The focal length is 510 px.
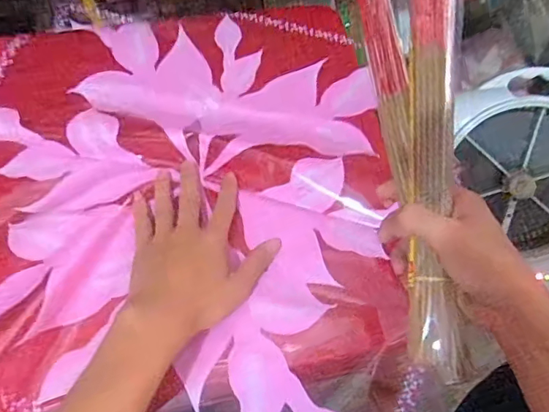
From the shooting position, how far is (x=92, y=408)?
1.063ft

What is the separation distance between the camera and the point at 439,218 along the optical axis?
36.3 centimetres

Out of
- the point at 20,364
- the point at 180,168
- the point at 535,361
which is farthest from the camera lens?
the point at 180,168

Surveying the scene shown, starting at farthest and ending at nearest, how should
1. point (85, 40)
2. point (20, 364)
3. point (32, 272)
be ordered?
point (85, 40)
point (32, 272)
point (20, 364)

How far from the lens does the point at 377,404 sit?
1.325ft

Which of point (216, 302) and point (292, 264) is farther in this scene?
point (292, 264)

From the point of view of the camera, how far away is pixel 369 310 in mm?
442

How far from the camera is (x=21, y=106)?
0.555 metres

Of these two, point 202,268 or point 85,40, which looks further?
point 85,40

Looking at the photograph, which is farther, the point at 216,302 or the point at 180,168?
the point at 180,168

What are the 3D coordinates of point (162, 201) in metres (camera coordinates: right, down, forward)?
(-0.107, -0.001, 0.503)

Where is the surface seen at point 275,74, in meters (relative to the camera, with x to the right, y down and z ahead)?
(0.002, -0.143, 0.594)

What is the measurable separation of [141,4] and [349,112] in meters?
0.282

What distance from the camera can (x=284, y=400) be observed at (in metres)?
0.421

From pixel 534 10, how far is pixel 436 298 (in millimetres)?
822

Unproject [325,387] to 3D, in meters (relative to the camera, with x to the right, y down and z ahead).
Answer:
(0.044, 0.158, 0.420)

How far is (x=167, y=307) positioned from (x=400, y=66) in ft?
0.871

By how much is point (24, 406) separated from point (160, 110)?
12.48 inches

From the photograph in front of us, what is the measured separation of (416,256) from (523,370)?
0.373 feet

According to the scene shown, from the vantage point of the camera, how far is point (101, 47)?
603 mm

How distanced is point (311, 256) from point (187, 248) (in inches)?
4.54

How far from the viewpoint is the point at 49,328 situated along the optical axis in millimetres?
428

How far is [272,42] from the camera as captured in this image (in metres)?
0.615
